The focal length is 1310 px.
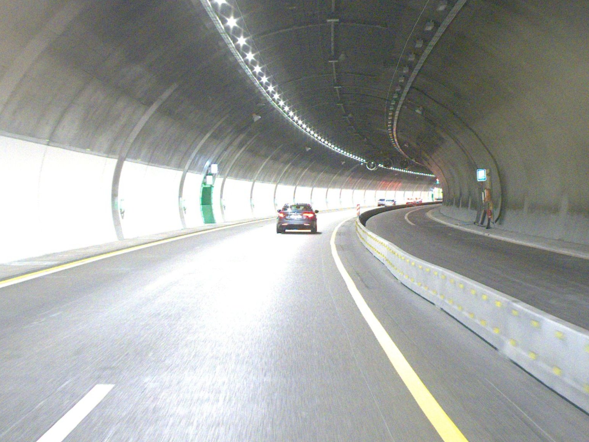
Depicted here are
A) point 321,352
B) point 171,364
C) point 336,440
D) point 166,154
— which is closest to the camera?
point 336,440

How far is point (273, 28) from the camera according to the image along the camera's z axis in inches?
1867

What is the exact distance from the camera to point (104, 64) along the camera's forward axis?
35.4 metres

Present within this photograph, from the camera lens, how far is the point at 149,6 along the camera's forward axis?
33.6 metres

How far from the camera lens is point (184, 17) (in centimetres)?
3737

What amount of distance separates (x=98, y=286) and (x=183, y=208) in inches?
1707

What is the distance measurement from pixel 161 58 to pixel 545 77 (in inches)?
509

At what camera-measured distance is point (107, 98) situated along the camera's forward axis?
1533 inches

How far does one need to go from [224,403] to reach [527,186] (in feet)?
177

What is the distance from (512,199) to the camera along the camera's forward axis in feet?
227

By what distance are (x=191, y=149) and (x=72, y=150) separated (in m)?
26.1

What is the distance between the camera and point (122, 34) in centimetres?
3408

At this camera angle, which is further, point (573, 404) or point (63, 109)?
point (63, 109)

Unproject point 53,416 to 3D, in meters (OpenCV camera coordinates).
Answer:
(-1.71, 1.38, 9.34)

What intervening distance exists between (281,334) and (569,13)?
69.7 ft

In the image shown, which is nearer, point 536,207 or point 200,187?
point 536,207

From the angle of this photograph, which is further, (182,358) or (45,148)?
(45,148)

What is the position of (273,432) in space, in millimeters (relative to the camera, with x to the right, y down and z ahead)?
(-135, 1396, 8751)

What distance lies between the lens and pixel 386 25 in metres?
49.7

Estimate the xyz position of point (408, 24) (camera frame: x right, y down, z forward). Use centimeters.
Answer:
(416, -712, 4797)

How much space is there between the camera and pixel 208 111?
2353 inches

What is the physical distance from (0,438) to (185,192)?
2308 inches

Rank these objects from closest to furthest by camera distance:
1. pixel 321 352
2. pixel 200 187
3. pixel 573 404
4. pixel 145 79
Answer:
pixel 573 404, pixel 321 352, pixel 145 79, pixel 200 187
